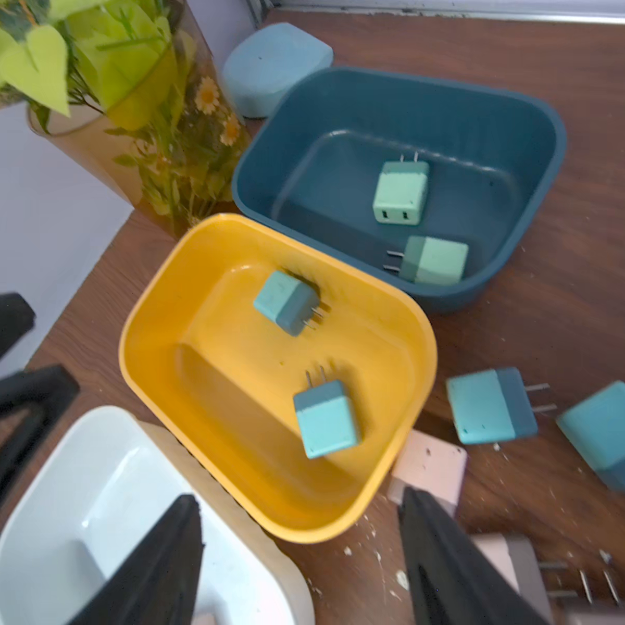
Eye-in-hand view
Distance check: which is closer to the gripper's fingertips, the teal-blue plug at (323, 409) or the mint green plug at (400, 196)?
the teal-blue plug

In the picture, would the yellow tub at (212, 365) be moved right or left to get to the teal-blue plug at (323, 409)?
right

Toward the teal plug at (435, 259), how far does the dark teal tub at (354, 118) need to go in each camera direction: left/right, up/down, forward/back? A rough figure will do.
right 50 mm, down 145 mm and back 75 mm

